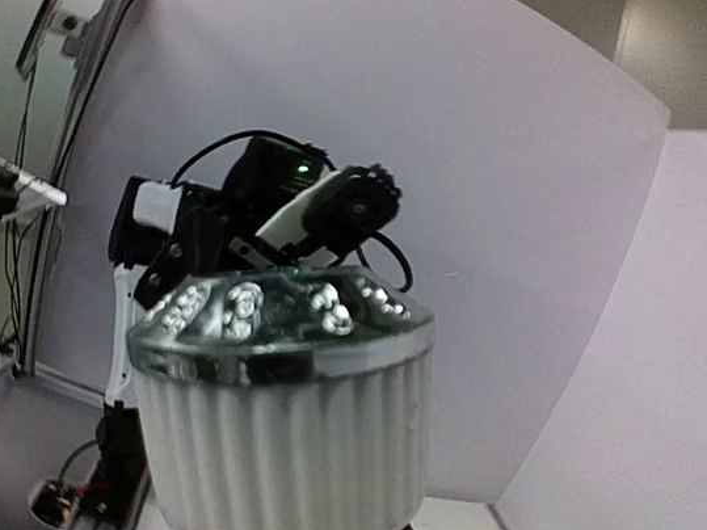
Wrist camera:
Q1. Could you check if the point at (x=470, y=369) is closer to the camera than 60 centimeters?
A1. No.

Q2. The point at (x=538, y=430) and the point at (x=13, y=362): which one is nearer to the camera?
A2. point at (x=13, y=362)

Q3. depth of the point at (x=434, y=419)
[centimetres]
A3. 87.0

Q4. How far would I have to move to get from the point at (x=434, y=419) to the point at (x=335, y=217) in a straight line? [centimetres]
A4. 73.1

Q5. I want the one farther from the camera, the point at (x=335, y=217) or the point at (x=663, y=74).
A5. point at (x=663, y=74)

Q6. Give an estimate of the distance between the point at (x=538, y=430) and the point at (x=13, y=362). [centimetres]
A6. 111.6

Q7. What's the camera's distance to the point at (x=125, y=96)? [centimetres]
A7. 63.2

